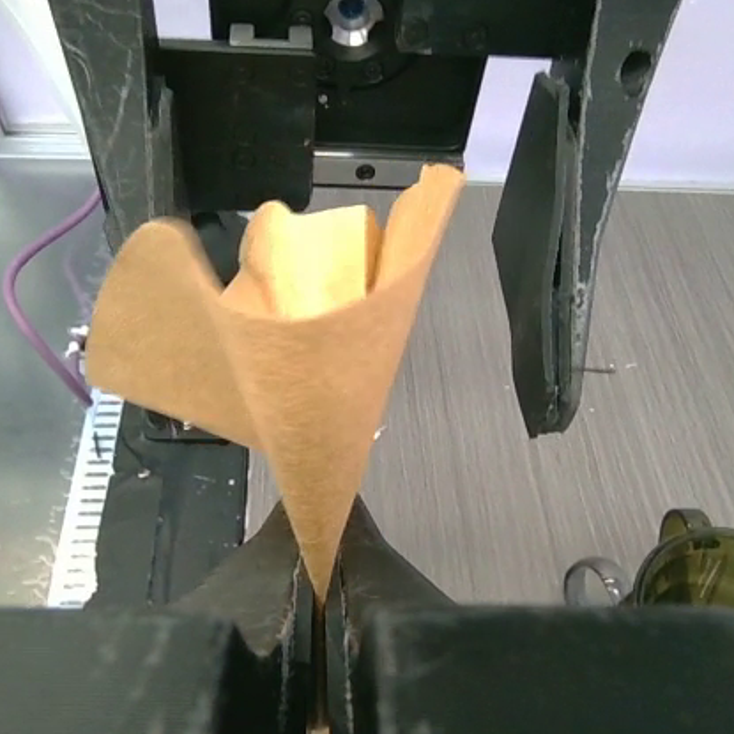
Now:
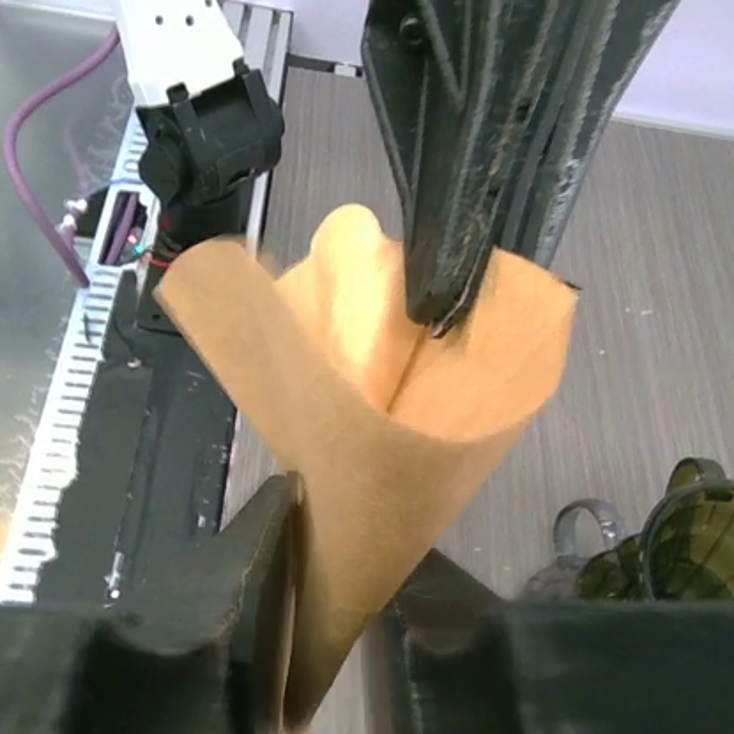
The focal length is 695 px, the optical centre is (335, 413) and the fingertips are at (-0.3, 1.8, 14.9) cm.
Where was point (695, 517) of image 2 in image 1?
[688, 566]
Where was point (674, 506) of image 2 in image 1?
[664, 557]
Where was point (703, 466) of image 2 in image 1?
[687, 516]
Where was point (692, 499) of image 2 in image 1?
[681, 549]
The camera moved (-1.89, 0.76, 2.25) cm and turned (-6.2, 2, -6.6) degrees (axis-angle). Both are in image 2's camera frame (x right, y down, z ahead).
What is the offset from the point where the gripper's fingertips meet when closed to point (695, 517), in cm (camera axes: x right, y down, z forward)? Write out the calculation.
Same point in image 1: (688, 566)
Lens distortion: small
Without the rotation = (688, 566) rotated by (6.2, -2, 6.6) degrees = (636, 523)
Disparity in x = 636 - 695 = -59 px
Pixels from centre = 636 - 335 = 301 px
Depth = (focal length · move right - pixels from centre · move ahead) / disparity = (695 · (-1.89) - 301 · 2.25) / (-59) = (-1313.55 - 677.25) / (-59) = -1990.8 / (-59) = 33.7 cm
Right of the camera ≈ 17.7 cm
Down from the camera ≈ 5.1 cm
From the fingertips = (right, down, depth) - fingertips = (17.7, 5.1, 33.7) - (-0.3, 1.8, 14.9) = (18.0, 3.3, 18.8) cm
If I closed now, would that point be between the fingertips? no
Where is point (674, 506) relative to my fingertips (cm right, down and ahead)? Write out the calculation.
Same point in image 1: (664, 557)
Lens distortion: small
Without the rotation = (664, 557) rotated by (6.2, -2, 6.6) degrees = (615, 513)
Disparity in x = 615 - 674 = -59 px
Pixels from centre = 615 - 335 = 280 px
Depth = (focal length · move right - pixels from centre · move ahead) / disparity = (695 · (-1.89) - 280 · 2.25) / (-59) = (-1313.55 - 630) / (-59) = -1943.55 / (-59) = 32.9 cm
Right of the camera ≈ 16.2 cm
Down from the camera ≈ 4.5 cm
From the fingertips = (right, down, depth) - fingertips = (16.2, 4.5, 32.9) - (-0.3, 1.8, 14.9) = (16.5, 2.7, 18.0) cm
If I closed now, would that point be between the fingertips? no
